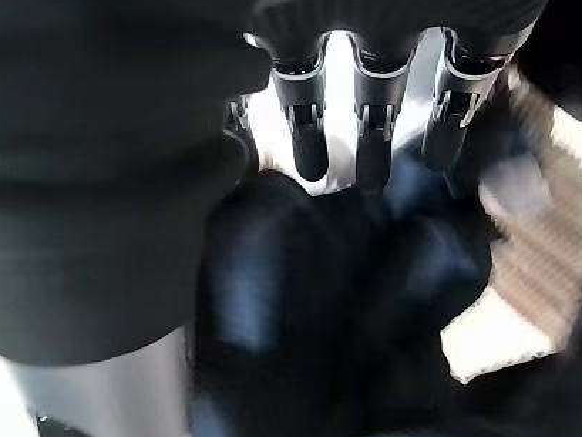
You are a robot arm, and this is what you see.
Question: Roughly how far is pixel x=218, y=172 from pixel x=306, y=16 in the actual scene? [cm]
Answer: About 4.0 cm, straight-line.

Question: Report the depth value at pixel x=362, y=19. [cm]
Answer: Depth: 8.8 cm.

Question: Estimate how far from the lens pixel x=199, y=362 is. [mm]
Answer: I'd estimate 133 mm.

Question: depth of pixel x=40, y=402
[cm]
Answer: 6.8 cm, roughly.

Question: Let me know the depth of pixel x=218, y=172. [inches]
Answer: 2.6 in from the camera.

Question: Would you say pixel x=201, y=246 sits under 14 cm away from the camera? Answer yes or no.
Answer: yes

